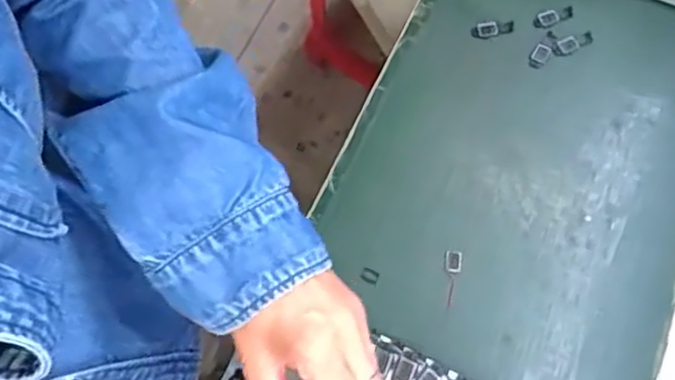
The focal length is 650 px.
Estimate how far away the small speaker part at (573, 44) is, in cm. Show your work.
Edges: (551, 47), (592, 41)
True span ≈ 3.9 cm
Apparent span = √((592 − 551)² + (47 − 41)²) = 41 px
Distance from the camera = focal length × true span ÷ apparent span = 650 × 3.9 ÷ 41 = 61.8 cm
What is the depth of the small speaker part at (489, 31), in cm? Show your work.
Edges: (469, 31), (513, 29)
True span ≈ 4.2 cm
Apparent span = √((513 − 469)² + (31 − 29)²) = 44 px
Distance from the camera = focal length × true span ÷ apparent span = 650 × 4.2 ÷ 44 = 62.0 cm
